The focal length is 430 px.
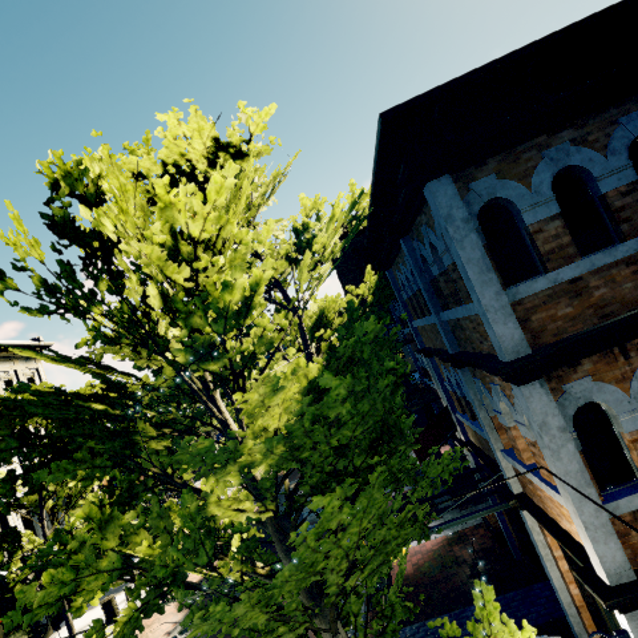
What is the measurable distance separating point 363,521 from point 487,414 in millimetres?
4906

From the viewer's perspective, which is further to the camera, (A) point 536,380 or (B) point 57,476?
(A) point 536,380

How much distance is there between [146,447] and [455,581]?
35.6 feet

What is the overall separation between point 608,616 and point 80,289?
30.0ft

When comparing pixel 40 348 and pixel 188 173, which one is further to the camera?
pixel 40 348

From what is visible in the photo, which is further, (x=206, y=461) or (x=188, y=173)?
(x=188, y=173)

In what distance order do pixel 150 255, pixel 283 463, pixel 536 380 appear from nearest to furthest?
pixel 150 255 < pixel 283 463 < pixel 536 380

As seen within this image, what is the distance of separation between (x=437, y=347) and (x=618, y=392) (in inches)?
205

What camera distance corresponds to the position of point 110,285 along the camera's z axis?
16.6 feet

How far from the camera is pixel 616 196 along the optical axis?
217 inches

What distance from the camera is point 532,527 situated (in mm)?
8114

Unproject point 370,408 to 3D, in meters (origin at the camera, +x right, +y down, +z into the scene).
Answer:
(0.50, 0.89, 4.24)

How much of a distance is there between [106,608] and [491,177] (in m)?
21.8

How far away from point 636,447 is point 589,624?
15.0 ft

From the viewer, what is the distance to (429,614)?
1107 cm

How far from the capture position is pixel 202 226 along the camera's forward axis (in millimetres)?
3966

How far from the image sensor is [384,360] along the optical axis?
4.22m

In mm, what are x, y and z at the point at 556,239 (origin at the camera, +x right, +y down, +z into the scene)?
(2990, -1005, 5554)

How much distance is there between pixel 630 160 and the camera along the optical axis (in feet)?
18.7

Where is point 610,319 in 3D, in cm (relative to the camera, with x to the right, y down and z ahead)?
(359, 1, 545)

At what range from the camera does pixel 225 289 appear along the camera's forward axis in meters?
4.11

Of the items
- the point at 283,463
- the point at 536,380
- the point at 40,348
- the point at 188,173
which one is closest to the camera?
the point at 283,463

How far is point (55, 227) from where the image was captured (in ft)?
14.3
